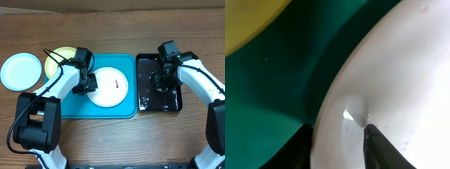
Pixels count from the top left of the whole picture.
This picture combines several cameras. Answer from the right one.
(1) Relative to my fingertips, how far to the side is the tray at x=239, y=106?
A: 5 centimetres to the right B: 5 centimetres to the left
Solution: B
(2) I need to center on the white plate at x=443, y=76. Shift left or right?
A: right B: left
Solution: A
(3) How far forward must the end effector still travel before its fingertips come level with the white plate at x=443, y=76? I need it in centimetres. No need to be exact.
Solution: 1 centimetre
(4) Up or down relative to the camera picture to get the arm pointing at the tray at x=239, y=106?
A: up B: down
Solution: A
